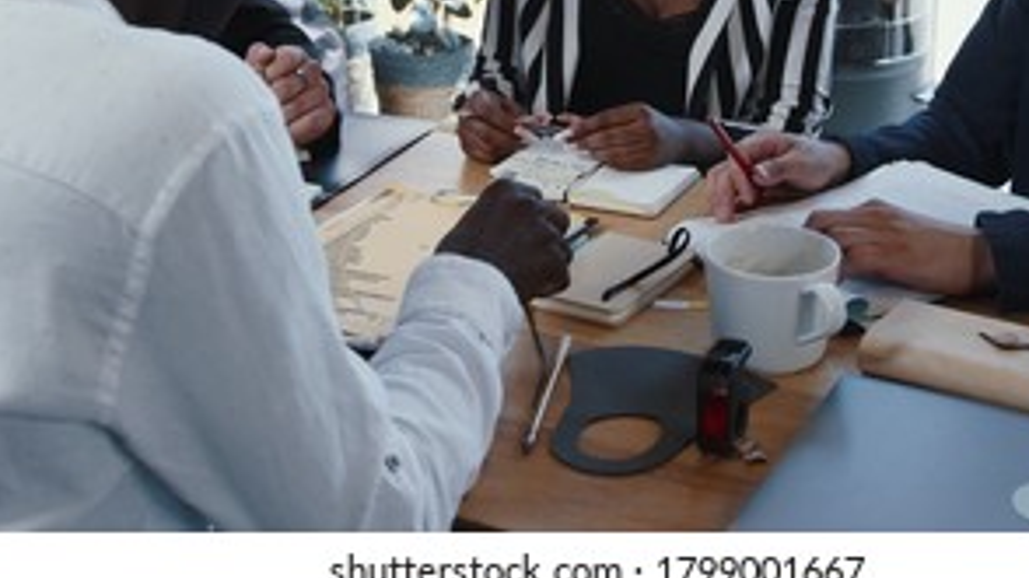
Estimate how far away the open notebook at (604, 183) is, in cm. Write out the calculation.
Opposite edges: (502, 161), (680, 197)
Physical size across the view ≈ 18.8 cm
Size in the image = √((680 - 502)² + (197 - 161)²) = 182 px
Focal length ≈ 1400 px
Distance from the camera = focal length × physical size / size in the image = 1400 × 18.8 / 182 = 144.6 cm
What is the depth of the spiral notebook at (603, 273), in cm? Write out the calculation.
Opposite edges: (536, 305), (693, 251)
Physical size across the view ≈ 14.3 cm
Size in the image = √((693 - 536)² + (305 - 251)²) = 166 px
Distance from the camera = focal length × physical size / size in the image = 1400 × 14.3 / 166 = 120.6 cm
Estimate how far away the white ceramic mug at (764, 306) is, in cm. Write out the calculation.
Opposite edges: (772, 219), (772, 375)
Physical size across the view ≈ 11.7 cm
Size in the image = 375 - 219 = 156 px
Distance from the camera = focal length × physical size / size in the image = 1400 × 11.7 / 156 = 105.0 cm
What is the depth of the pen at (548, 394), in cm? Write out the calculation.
Opposite edges: (567, 334), (523, 452)
Physical size across the view ≈ 9.1 cm
Size in the image = √((567 - 523)² + (452 - 334)²) = 126 px
Distance from the camera = focal length × physical size / size in the image = 1400 × 9.1 / 126 = 101.1 cm
